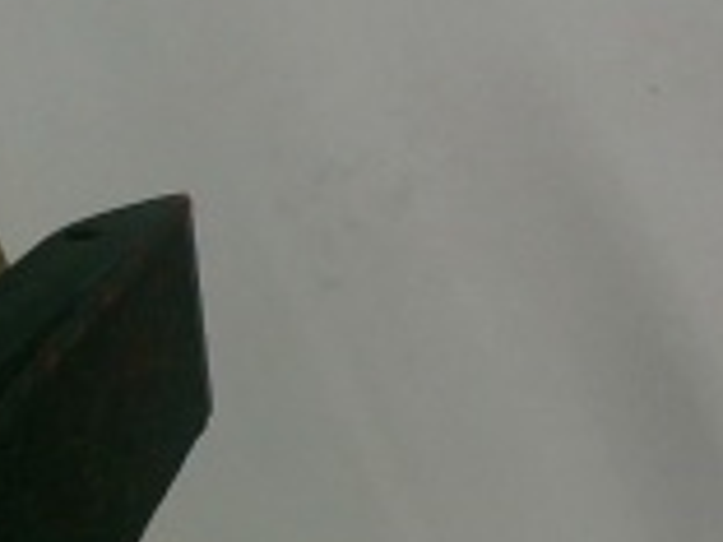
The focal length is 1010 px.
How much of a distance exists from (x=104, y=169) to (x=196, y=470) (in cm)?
6.8

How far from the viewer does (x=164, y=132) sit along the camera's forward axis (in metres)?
0.229

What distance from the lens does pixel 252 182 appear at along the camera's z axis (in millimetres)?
224

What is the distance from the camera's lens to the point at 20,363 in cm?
7.4

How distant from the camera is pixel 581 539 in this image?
0.210 meters

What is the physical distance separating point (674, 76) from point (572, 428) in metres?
0.077

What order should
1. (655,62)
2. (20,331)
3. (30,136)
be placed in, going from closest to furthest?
(20,331)
(655,62)
(30,136)

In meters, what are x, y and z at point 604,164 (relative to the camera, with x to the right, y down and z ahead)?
(0.052, -0.022, 0.207)

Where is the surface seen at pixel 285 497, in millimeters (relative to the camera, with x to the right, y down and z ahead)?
(-15, 48, 224)

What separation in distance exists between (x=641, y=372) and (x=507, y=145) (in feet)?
0.182

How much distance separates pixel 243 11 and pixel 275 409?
8.7 cm

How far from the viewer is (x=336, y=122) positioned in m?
0.220

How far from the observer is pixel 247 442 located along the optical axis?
0.226m

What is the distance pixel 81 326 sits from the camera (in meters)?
0.080

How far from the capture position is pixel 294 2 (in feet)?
0.727

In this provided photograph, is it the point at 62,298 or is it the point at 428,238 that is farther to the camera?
the point at 428,238

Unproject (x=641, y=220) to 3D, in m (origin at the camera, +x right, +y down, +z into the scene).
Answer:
(0.059, -0.011, 0.206)

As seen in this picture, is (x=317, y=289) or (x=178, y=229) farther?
(x=317, y=289)

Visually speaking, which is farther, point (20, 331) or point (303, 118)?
point (303, 118)

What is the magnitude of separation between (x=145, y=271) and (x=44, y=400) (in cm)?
1.7

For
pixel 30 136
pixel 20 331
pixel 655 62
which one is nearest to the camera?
pixel 20 331

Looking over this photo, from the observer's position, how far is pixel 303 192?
0.728 feet

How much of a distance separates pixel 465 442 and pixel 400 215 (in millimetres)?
50
